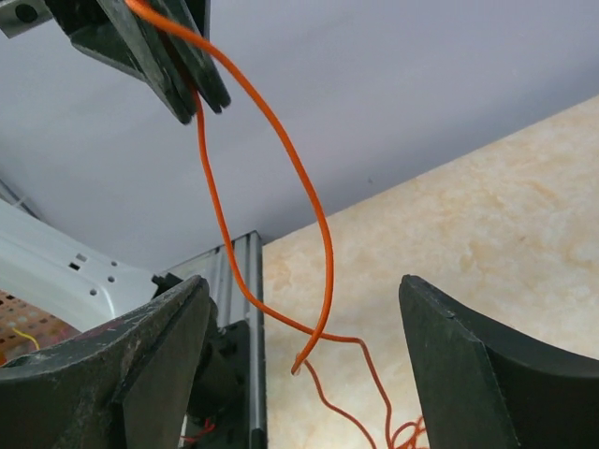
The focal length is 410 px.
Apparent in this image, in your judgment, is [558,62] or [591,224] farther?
[558,62]

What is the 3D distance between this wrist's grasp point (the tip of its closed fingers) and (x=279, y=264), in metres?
0.452

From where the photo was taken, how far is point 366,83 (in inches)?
23.11

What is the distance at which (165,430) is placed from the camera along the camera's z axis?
4.09 inches

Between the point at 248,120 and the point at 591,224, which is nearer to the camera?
the point at 591,224

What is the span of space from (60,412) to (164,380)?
0.043 m

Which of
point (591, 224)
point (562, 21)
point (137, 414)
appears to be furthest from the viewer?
point (562, 21)

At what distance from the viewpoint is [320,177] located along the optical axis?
0.659 m

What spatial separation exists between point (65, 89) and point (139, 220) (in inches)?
8.56

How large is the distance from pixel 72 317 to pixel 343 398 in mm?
248

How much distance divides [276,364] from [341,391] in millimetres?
92

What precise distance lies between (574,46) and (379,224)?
0.397 metres

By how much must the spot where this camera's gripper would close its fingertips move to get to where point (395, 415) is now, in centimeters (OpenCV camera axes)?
(8.0, 14.3, 19.4)

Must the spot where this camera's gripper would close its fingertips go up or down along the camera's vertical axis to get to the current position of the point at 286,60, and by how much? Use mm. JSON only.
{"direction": "up", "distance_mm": 250}

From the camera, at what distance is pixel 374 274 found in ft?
1.612

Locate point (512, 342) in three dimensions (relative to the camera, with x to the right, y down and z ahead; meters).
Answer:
(0.044, 0.025, 0.081)

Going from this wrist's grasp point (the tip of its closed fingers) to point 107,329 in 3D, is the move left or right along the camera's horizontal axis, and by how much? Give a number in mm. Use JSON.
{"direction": "left", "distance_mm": 47}

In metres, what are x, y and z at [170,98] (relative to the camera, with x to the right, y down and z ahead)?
(-0.030, -0.029, 0.095)

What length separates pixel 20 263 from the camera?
12.67 inches

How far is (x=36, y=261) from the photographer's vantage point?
1.070 ft

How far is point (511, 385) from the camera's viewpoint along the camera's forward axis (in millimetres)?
66

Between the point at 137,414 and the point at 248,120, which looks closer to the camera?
the point at 137,414

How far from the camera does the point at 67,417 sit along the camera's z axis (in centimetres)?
6.3

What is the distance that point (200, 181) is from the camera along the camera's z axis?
0.646 metres

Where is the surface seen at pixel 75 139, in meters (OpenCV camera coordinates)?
(-0.323, -0.122, 0.597)

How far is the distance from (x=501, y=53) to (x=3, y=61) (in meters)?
0.680

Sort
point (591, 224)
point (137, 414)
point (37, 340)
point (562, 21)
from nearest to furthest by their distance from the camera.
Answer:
point (137, 414) → point (591, 224) → point (562, 21) → point (37, 340)
